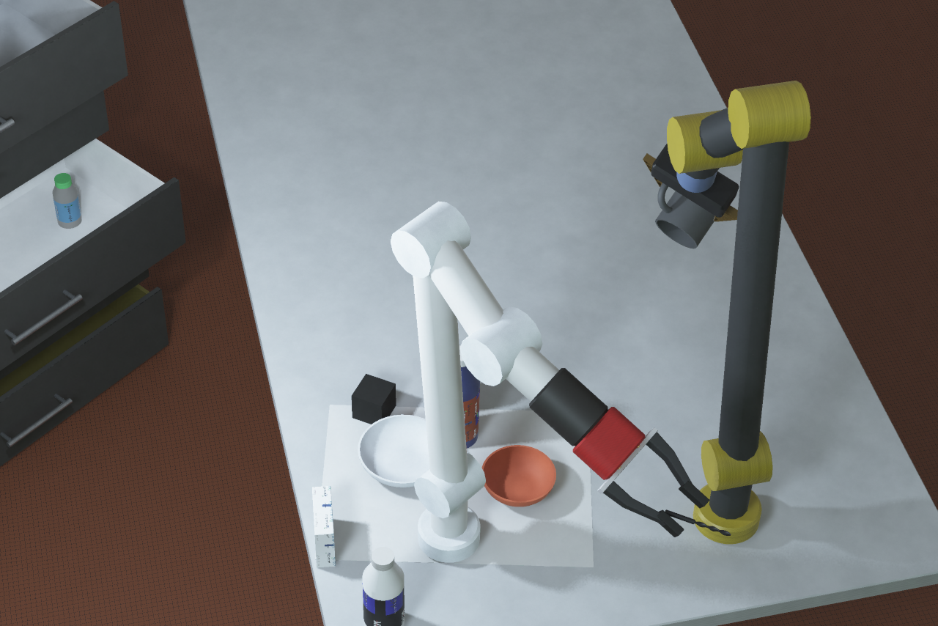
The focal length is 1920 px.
Give me the range from the camera to the spot at pixel (721,517). Report lengths in centimetres. Just the number.
Answer:
269
How far is the box at (323,526) from where the picture was taken, in centimetres? Just the number.
Answer:
262
Give me the range from the camera to the bowl at (395,450). Report lengths in centimetres. Just the number.
Answer:
281
I'm trying to figure out how much farther back the spot at pixel (394,36) is than the spot at pixel (392,603). Any idea, in centimetres? Just the number.
Answer:
99
